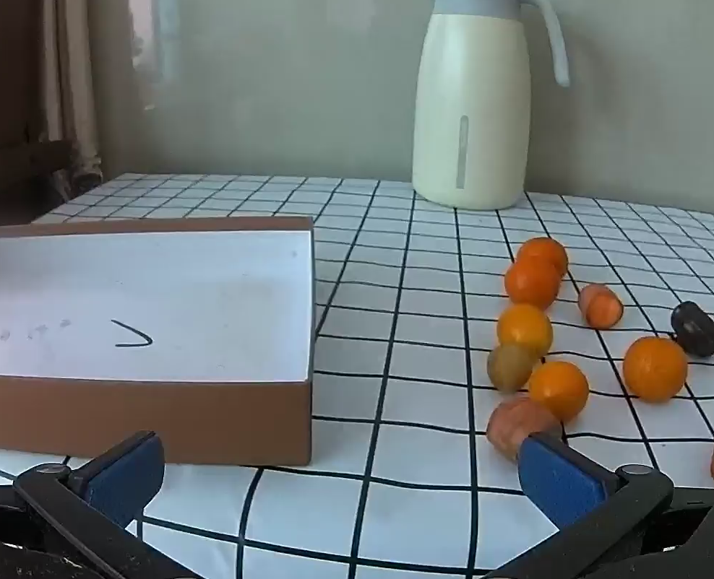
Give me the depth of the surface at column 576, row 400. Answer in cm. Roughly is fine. Approx. 25 cm.
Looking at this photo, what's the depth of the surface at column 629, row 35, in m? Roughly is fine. Approx. 0.60 m.
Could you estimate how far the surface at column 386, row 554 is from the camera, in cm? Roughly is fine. Approx. 19 cm.
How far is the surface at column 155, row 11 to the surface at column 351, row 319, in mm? Approx. 603 mm.
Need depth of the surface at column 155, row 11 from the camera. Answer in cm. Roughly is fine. Approx. 67 cm.
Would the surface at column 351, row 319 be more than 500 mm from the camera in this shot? No.
